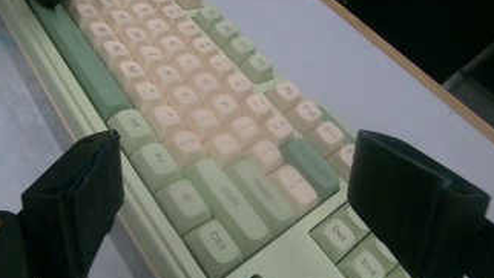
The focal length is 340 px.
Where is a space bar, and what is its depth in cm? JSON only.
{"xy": [109, 100], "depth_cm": 17.1}
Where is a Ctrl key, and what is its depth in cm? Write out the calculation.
Pixel: (214, 248)
Opposite edges: (199, 227), (228, 271)
Size in pixels = sqrt((228 - 199)**2 + (271 - 227)**2) = 53 px
Actual size ~ 2.1 cm
Depth = focal length * actual size / size in pixels = 340 * 2.1 / 53 = 13.5 cm
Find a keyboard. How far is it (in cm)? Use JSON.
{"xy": [261, 249], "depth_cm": 15.1}
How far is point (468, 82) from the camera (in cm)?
136.8
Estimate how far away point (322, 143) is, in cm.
19.7
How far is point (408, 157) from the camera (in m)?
0.080
